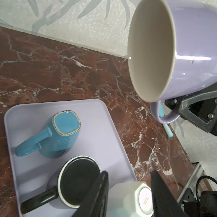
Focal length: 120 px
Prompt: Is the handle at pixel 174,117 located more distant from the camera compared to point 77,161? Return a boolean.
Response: False

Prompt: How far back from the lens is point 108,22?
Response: 57.5 cm.

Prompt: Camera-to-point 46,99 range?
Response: 38.4 cm.

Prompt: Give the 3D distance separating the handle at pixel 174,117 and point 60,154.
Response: 26.3 cm.

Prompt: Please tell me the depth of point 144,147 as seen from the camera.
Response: 47.6 cm.

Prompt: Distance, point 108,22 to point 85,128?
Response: 47.4 cm.

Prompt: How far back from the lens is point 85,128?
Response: 39.4 cm.

